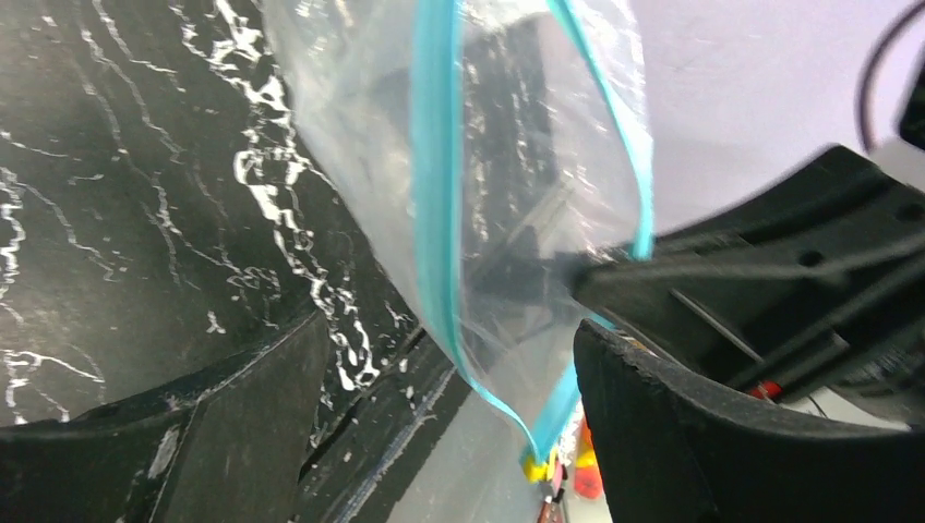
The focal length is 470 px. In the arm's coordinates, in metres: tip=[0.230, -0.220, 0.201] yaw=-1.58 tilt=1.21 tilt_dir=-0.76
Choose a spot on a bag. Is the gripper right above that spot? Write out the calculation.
Bag: pixel (518, 174)
Going straight down, the gripper lands at: (133, 281)
Offset right in the image ~ 0.017 m
Offset up in the image ~ 0.048 m
Image right, in the arm's axes = (cos(yaw), sin(yaw)) = (cos(-1.58), sin(-1.58)) = (-0.009, -1.000)
Image up, in the arm's axes = (-sin(yaw), cos(yaw)) = (1.000, -0.009)
Move = offset right * image right + offset up * image up = 0.017 * (-0.009, -1.000) + 0.048 * (1.000, -0.009) = (0.048, -0.017) m
Target = tip + move = (0.230, -0.220) + (0.048, -0.017) = (0.278, -0.237) m
Length of the move = sqrt(0.048**2 + (-0.017)**2) = 0.051 m
Lined up (within 0.02 m)? 0.051 >= 0.02, so no
